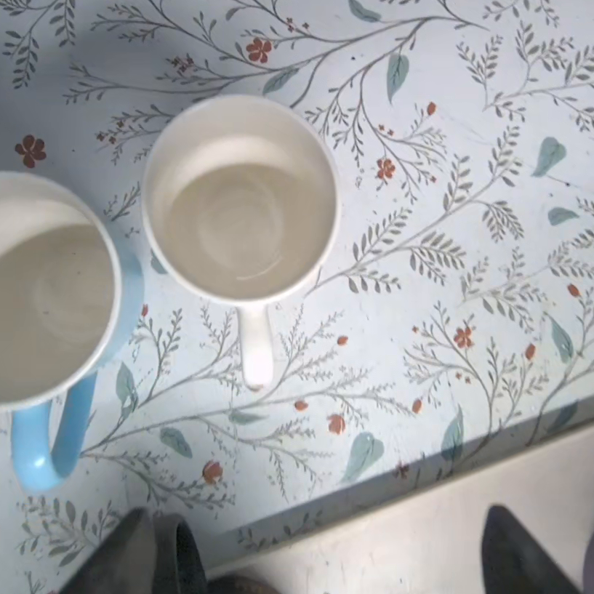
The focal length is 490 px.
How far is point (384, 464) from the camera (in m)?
0.30
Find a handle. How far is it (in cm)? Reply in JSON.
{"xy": [41, 466], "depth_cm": 18.8}
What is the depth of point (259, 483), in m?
0.29
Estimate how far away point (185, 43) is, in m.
0.30
